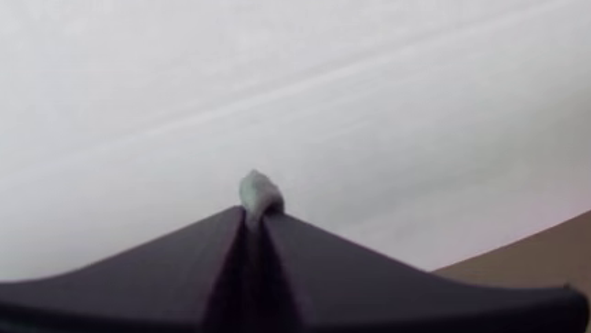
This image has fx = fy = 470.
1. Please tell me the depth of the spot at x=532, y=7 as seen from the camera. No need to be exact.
The spot at x=532, y=7 sits 15in from the camera.
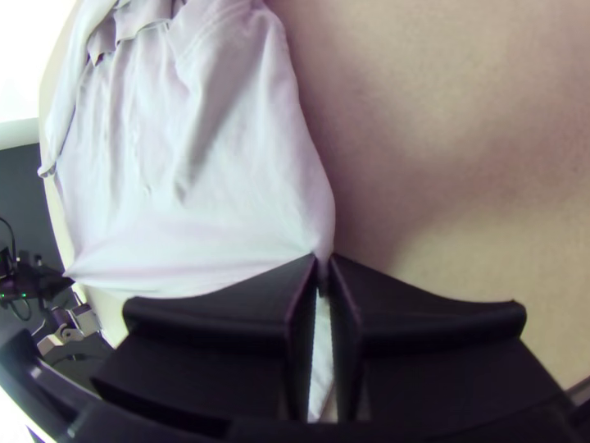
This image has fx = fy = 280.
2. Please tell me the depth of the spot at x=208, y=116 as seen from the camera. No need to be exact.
The spot at x=208, y=116 sits 5in from the camera.
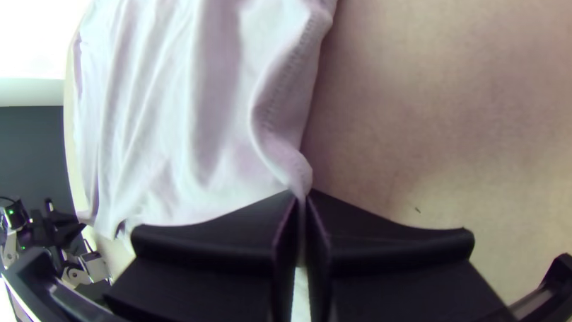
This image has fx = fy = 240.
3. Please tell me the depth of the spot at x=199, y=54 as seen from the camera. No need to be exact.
The spot at x=199, y=54 sits 5in from the camera.
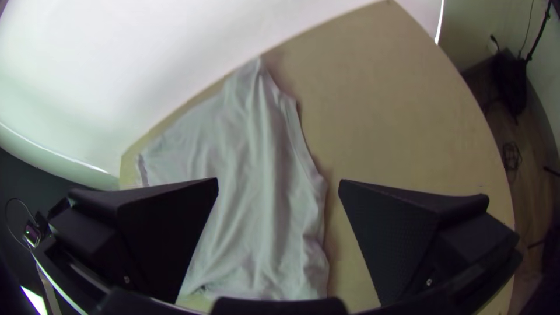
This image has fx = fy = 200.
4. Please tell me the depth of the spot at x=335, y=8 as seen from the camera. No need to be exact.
The spot at x=335, y=8 sits 16in from the camera.
